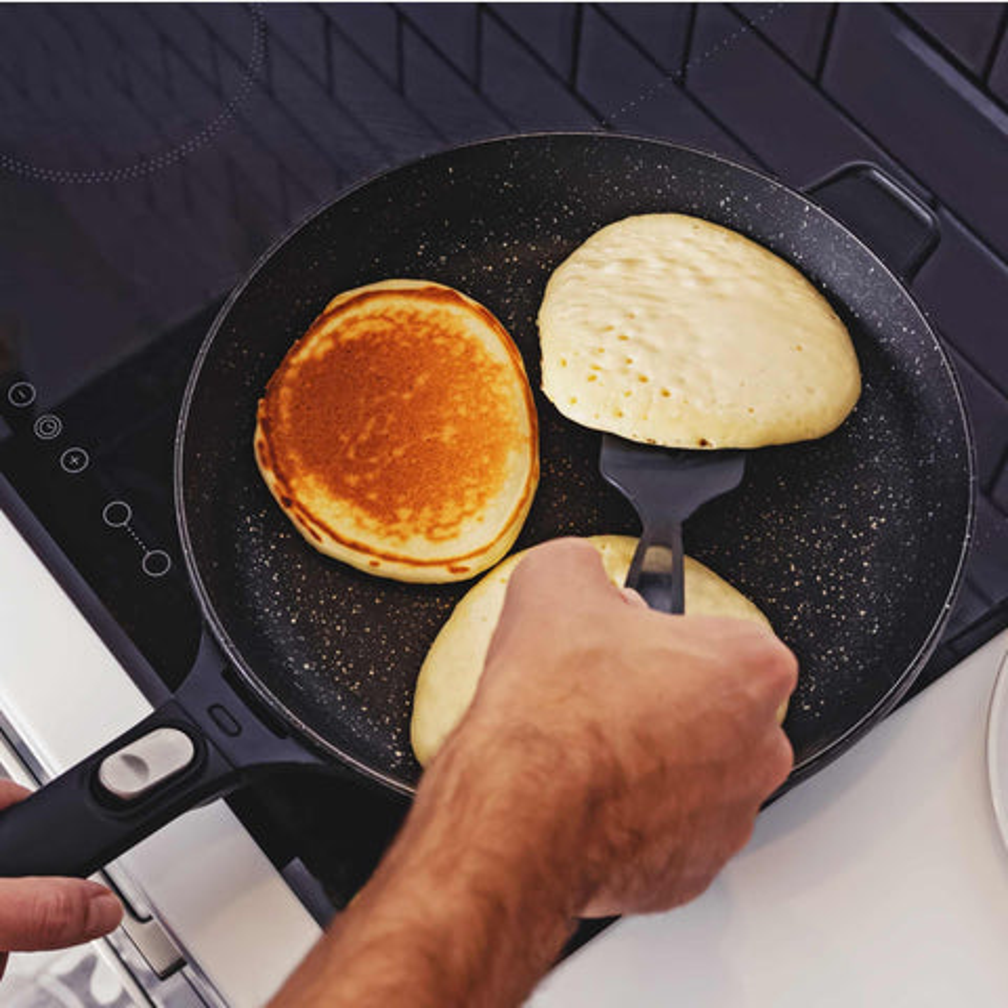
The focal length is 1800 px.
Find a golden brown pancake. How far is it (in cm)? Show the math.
Position in the image: (402, 433)
Opposite edges: (366, 286), (439, 580)
Size in the image = √((439 - 366)² + (580 - 286)²) = 303 px
Physical size ≈ 11.1 cm
Depth = focal length · physical size / size in the image = 1800 · 11.1 / 303 = 65.9 cm
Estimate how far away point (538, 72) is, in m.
0.72
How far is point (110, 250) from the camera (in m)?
0.69
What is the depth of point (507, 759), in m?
0.48
